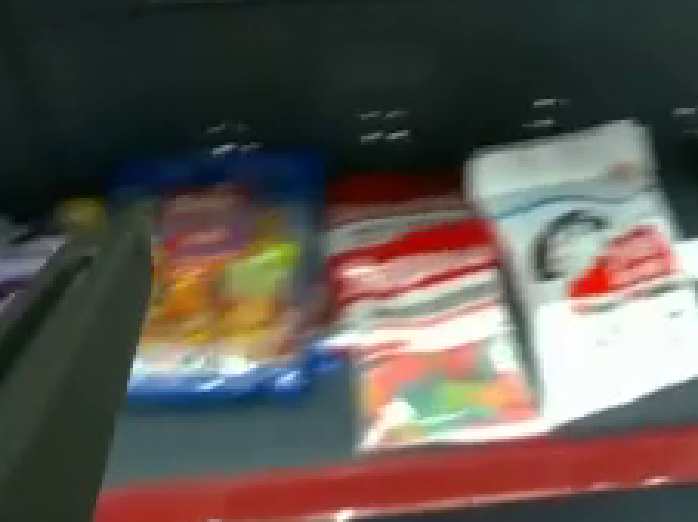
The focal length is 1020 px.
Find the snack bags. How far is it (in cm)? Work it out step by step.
Location: (566, 298)
Opposite edges: (515, 290), (673, 237)
Size in pixels = √((673 − 515)² + (290 − 237)²) = 167 px
Physical size ≈ 12.3 cm
Distance from the camera = focal length × physical size ÷ size in pixels = 1020 × 12.3 ÷ 167 = 75.1 cm
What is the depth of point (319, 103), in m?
0.811
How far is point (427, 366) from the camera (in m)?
0.692
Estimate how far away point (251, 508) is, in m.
0.673
